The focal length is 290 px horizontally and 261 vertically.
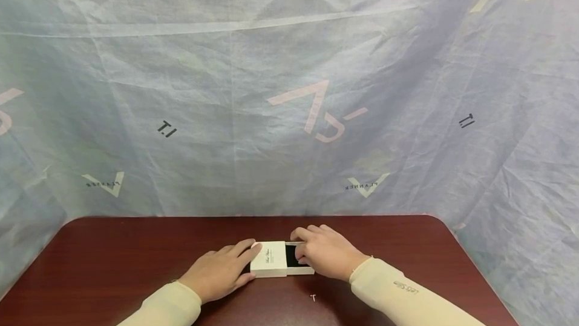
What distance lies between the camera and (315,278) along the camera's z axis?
2.009ft

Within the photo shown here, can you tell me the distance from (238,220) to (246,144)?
0.294 meters

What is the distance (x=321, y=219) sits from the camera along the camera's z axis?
0.803 metres

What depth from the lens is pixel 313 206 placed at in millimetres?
772

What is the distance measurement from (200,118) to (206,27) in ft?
0.562

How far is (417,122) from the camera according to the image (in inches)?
24.34

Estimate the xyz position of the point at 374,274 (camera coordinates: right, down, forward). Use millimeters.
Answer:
(141, 205, 473)

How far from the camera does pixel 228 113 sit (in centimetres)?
52.4

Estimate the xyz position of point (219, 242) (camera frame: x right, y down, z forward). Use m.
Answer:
(-0.172, 0.215, 0.702)

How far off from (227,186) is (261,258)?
19.3 cm

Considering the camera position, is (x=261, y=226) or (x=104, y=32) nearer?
(x=104, y=32)

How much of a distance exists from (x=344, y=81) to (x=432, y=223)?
1.858 feet

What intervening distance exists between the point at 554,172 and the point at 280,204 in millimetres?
574

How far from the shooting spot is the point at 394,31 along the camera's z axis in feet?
1.480

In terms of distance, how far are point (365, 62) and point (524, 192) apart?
462 millimetres

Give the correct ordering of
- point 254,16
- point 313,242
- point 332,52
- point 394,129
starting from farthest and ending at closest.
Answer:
point 394,129, point 313,242, point 332,52, point 254,16

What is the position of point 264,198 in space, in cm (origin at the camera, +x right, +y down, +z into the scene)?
(-6.3, 9.9, 71.2)

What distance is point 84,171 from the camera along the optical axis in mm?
672

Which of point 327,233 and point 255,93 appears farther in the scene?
point 327,233

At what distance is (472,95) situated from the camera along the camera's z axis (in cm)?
58.4

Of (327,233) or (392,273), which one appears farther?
(327,233)

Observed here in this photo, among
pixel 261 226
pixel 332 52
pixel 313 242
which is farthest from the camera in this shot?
pixel 261 226

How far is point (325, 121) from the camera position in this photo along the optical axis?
1.804ft
